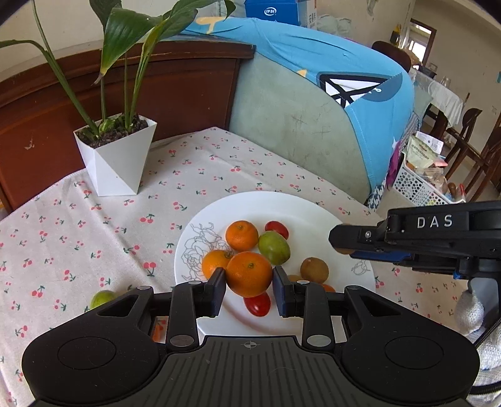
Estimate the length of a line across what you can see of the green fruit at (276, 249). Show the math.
Actual size ~ 3.5 cm
Endpoints: (262, 235), (287, 260)
Size in pixels = sqrt((287 - 262)**2 + (260 - 235)**2) = 35 px
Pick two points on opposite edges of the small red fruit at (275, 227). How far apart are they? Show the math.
Actual size ~ 2.6 cm
Endpoints: (266, 224), (288, 233)
Size in pixels = sqrt((288 - 266)**2 + (233 - 224)**2) = 24 px
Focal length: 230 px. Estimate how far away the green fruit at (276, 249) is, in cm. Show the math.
Depth = focal length * actual size / size in pixels = 230 * 3.5 / 35 = 23.0 cm
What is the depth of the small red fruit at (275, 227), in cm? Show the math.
Depth = focal length * actual size / size in pixels = 230 * 2.6 / 24 = 24.9 cm
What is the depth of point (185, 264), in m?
0.20
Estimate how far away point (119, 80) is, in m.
0.24
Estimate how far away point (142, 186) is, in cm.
29.1
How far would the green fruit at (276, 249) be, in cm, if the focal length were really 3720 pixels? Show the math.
Depth = focal length * actual size / size in pixels = 3720 * 3.5 / 35 = 372.0 cm
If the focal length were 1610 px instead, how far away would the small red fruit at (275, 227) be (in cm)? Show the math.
Depth = focal length * actual size / size in pixels = 1610 * 2.6 / 24 = 174.4 cm
